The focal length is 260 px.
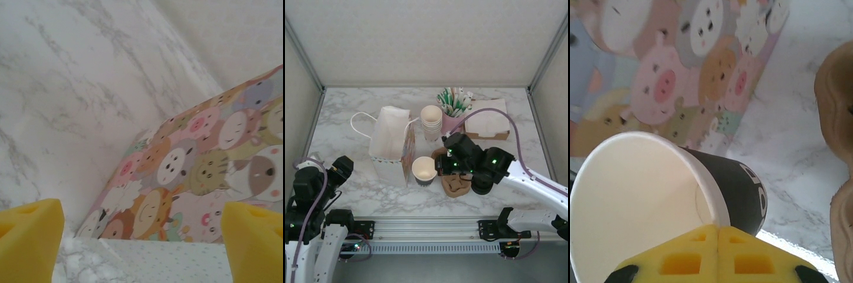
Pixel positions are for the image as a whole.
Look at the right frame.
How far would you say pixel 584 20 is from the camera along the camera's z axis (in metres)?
0.133

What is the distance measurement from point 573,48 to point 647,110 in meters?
0.070

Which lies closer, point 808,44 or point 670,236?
point 670,236

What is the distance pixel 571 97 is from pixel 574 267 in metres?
0.090

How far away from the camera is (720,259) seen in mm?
66

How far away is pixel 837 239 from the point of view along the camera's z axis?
0.640 feet

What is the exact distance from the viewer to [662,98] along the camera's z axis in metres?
0.202

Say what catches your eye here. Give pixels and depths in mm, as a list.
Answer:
- bag [639, 68]: 172 mm
- cup [652, 198]: 159 mm

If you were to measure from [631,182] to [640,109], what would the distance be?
6.5 centimetres

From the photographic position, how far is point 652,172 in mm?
150

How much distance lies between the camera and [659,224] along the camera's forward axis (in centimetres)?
16.3

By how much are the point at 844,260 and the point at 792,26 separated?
0.861 ft

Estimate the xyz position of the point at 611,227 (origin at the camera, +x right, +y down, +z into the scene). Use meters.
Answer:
(-0.056, 0.048, 0.143)

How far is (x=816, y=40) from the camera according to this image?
0.966 ft

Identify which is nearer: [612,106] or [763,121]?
[612,106]

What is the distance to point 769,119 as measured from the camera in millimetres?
316

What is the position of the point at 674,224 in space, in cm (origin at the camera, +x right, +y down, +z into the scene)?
(-2.5, 5.5, 16.8)

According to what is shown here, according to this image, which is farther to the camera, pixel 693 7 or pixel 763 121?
pixel 763 121
